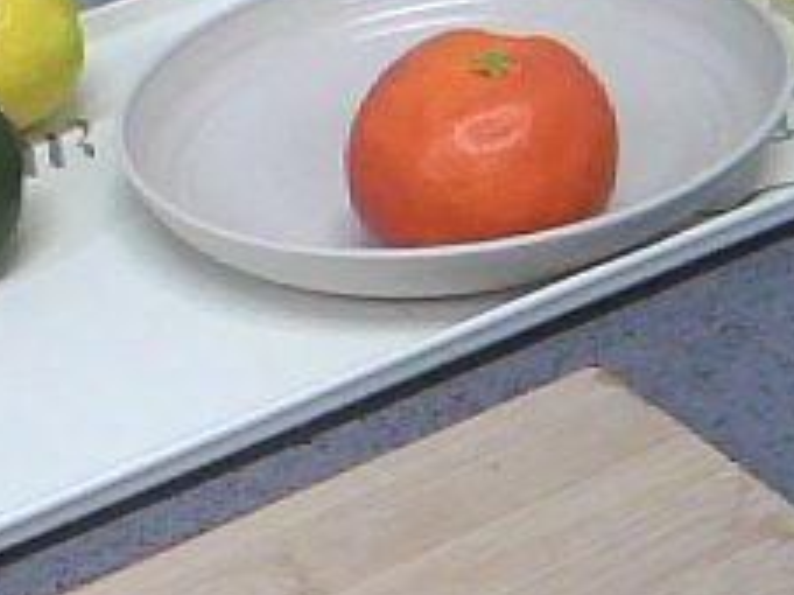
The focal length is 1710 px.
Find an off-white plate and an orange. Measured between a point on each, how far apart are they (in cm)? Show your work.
Off-white plate: at (232, 127), depth ~ 56.8 cm
Orange: at (480, 141), depth ~ 43.2 cm
Gap across the image ~ 6.4 cm
Depth gap = 56.8 - 43.2 = 13.6 cm
Straight-line distance = sqrt(gap across the image**2 + depth gap**2) = sqrt(6.4**2 + 13.6**2) = 15.0 cm
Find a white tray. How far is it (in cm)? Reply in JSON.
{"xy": [117, 362], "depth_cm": 47.0}
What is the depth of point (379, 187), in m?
0.451
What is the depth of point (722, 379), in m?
0.424
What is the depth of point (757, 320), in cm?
44.1
